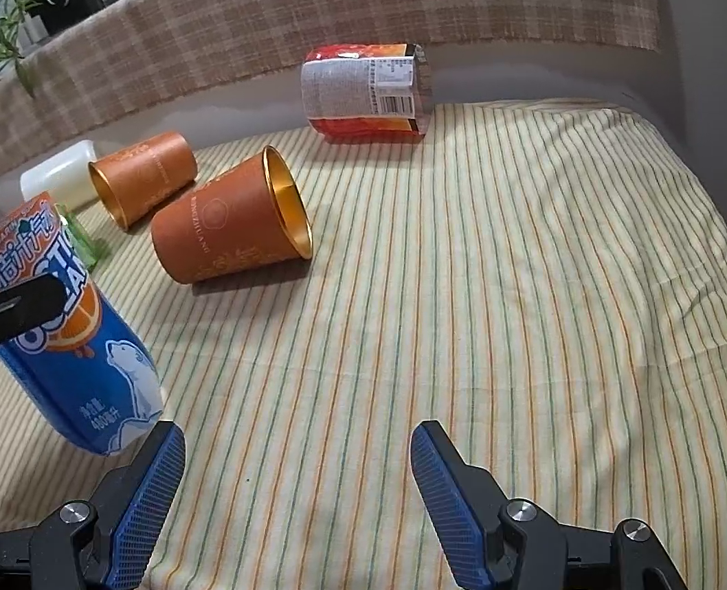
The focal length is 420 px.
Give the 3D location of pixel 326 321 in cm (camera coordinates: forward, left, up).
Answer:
(22.3, 2.0, -1.4)

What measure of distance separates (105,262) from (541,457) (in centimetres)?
34.0

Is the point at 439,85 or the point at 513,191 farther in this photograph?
the point at 439,85

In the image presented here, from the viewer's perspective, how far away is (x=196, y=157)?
0.40 metres

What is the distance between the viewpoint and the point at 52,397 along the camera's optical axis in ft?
0.45

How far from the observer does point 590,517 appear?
131 mm

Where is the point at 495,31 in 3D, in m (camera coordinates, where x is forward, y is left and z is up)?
(0.327, -0.132, 0.244)

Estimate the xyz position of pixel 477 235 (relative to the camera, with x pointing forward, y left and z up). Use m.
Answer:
(0.249, -0.070, 0.036)

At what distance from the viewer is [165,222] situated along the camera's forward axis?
0.745 ft

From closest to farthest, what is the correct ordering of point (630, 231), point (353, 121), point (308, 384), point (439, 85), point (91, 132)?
point (308, 384)
point (630, 231)
point (353, 121)
point (439, 85)
point (91, 132)

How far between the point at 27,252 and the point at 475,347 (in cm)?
19.6

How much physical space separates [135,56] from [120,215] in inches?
7.19

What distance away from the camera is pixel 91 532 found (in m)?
0.06

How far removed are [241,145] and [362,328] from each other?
272mm

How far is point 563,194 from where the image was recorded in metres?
0.25

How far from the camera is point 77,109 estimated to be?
1.254 feet

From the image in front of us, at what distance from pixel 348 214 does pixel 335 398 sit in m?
0.14

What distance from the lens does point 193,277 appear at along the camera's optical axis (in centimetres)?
24.0

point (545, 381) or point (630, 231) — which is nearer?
point (545, 381)

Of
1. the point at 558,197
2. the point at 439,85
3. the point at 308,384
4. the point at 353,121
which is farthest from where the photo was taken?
the point at 439,85

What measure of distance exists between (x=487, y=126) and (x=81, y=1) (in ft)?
3.71

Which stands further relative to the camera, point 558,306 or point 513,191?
point 513,191

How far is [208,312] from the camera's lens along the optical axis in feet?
0.80
